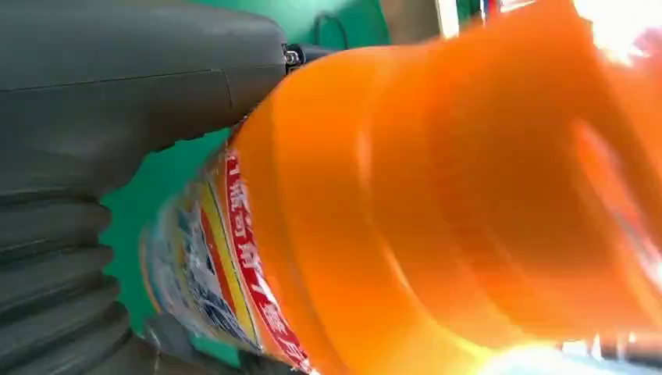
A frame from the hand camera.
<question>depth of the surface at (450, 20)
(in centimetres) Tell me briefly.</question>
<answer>The surface at (450, 20) has a depth from the camera of 60.0 centimetres.</answer>
